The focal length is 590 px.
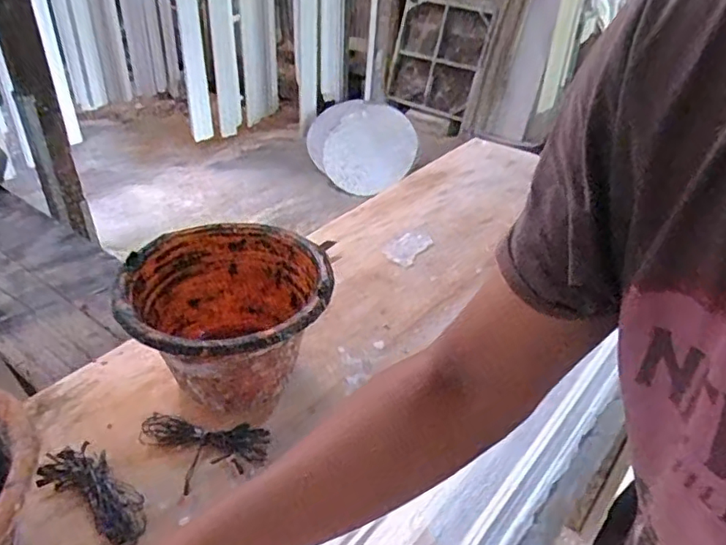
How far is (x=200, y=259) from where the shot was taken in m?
0.81

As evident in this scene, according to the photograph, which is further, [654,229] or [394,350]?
[394,350]

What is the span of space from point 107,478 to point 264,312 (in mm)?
312

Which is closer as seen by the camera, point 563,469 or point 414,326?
point 563,469

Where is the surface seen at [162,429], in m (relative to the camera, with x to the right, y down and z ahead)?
(-0.244, 0.192, 0.695)

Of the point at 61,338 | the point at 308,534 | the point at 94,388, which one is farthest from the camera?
the point at 61,338

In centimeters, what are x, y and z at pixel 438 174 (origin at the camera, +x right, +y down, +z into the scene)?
(16.6, -21.7, 133.0)

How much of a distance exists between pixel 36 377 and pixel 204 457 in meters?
0.67

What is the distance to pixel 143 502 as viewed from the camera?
2.014 feet

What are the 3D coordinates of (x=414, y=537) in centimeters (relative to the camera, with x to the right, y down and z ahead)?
(4.7, 24.2, 52.6)

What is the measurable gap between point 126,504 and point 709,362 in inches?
22.43

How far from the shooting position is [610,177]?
27.8 cm

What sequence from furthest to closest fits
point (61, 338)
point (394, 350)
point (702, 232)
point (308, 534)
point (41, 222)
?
point (41, 222) → point (61, 338) → point (394, 350) → point (308, 534) → point (702, 232)

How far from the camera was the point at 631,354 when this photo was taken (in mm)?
318

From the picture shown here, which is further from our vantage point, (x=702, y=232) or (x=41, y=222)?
(x=41, y=222)

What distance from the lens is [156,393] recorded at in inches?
29.90

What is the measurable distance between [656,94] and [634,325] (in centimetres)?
11.5

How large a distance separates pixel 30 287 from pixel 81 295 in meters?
0.12

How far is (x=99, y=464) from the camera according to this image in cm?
64.7

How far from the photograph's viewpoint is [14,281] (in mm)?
1375

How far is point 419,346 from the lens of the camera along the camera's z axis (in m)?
0.88

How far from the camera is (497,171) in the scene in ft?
4.44

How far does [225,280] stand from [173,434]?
233mm
